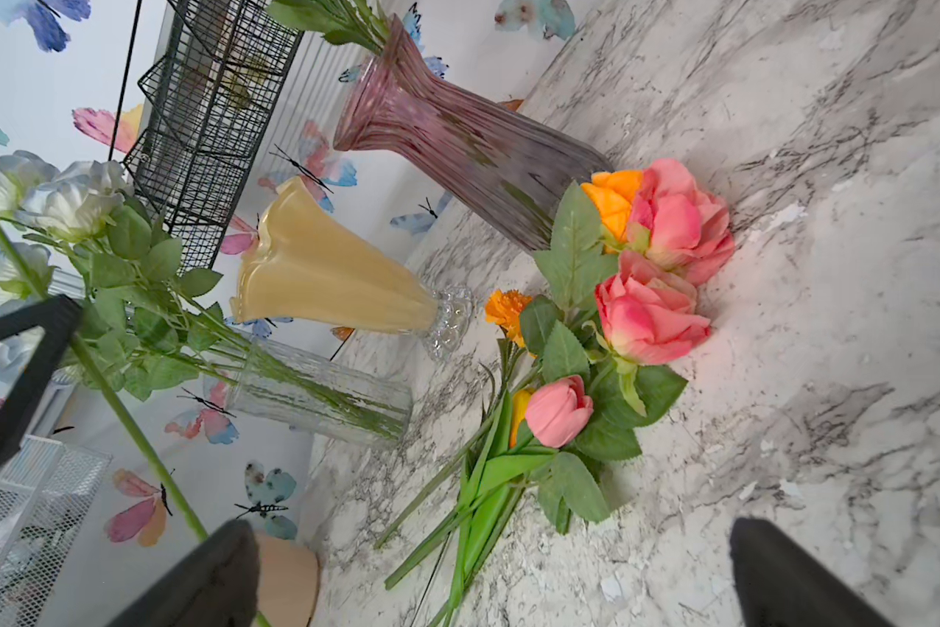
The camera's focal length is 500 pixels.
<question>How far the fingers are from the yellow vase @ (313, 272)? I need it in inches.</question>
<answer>15.7 inches</answer>
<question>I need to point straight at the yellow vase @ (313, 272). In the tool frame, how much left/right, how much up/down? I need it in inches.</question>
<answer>left by 6.3 inches; down by 4.7 inches</answer>
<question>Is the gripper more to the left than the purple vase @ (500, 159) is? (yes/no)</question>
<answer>yes</answer>
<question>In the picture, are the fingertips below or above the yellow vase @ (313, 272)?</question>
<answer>below</answer>
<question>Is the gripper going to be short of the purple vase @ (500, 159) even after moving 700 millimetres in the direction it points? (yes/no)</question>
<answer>no</answer>
